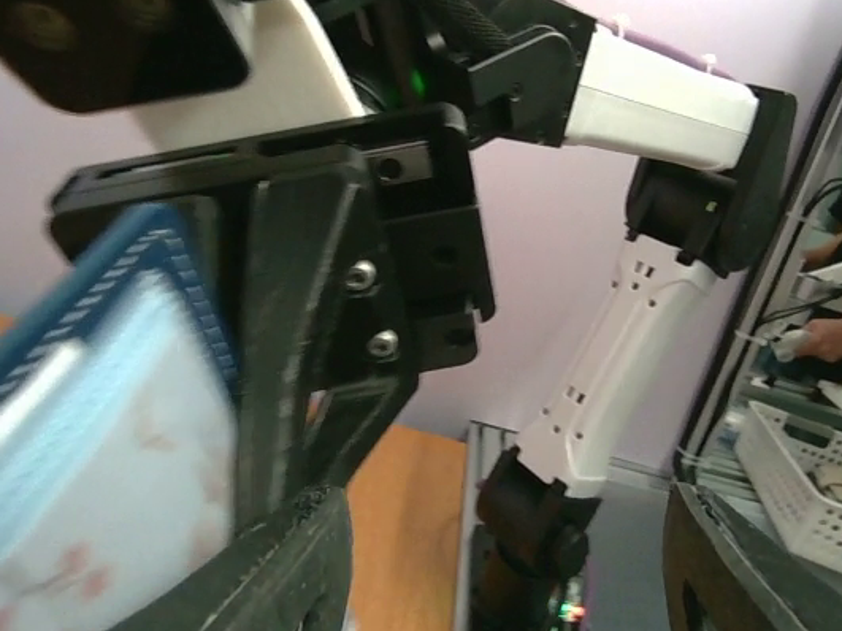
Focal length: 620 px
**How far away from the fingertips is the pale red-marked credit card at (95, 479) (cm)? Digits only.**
5.5

